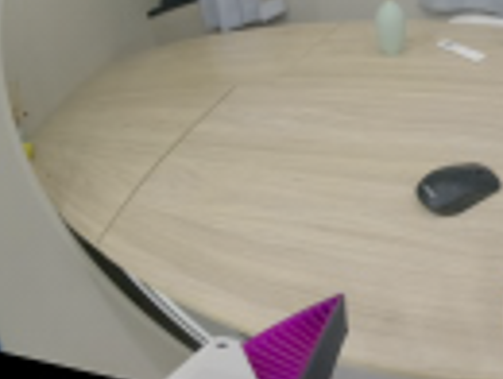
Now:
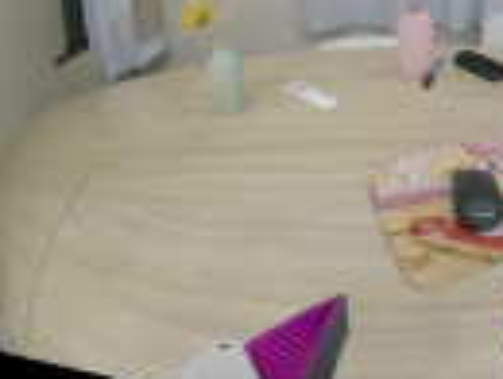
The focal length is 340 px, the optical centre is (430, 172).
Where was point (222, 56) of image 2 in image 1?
[391, 6]
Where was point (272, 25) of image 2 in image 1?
[395, 0]
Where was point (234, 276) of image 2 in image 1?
[427, 149]
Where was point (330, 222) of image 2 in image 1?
[499, 124]
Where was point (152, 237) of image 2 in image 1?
[336, 125]
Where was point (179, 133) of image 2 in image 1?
[341, 63]
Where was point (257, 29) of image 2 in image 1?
[380, 2]
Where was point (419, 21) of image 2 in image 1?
out of view
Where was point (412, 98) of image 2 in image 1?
out of view
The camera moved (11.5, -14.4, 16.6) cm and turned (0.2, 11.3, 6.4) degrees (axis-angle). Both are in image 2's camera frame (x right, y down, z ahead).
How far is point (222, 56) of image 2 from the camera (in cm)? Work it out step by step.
Match in image 1: (391, 6)
Lens distortion: too large to triangulate
Depth by eye ≈ 50.1 cm
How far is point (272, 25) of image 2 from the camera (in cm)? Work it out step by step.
Match in image 1: (395, 0)
Lens distortion: too large to triangulate
Depth by eye ≈ 113.2 cm
